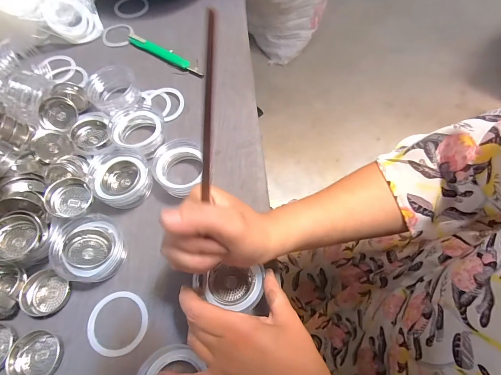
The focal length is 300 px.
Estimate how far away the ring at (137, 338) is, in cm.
29.9
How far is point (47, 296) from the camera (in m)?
0.298
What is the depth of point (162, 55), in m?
0.465
